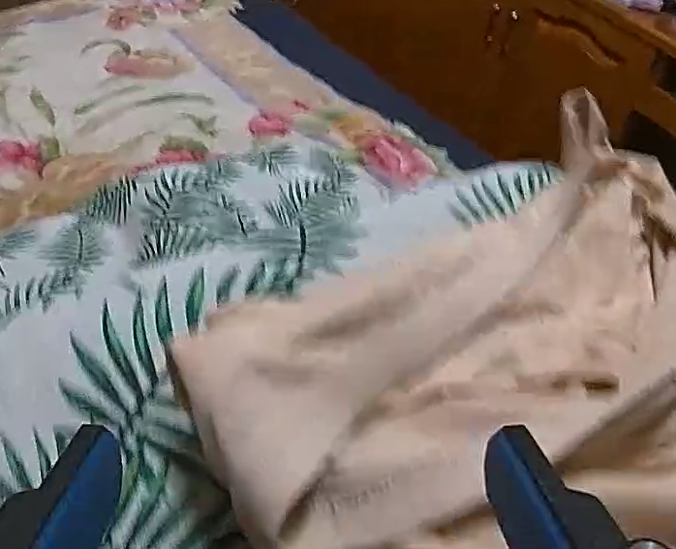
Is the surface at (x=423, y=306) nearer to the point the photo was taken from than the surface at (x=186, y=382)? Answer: Nope
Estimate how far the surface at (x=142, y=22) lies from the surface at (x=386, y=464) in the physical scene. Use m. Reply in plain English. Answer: I'd say 1.102 m.
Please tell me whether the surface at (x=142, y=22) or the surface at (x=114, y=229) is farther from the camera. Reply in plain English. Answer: The surface at (x=142, y=22) is farther.
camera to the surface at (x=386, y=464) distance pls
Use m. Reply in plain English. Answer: Roughly 0.148 m from the viewpoint.
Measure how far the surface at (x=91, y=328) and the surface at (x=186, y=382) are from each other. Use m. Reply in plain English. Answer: Somewhere around 0.068 m.
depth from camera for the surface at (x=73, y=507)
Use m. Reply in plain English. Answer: Roughly 0.084 m from the viewpoint.
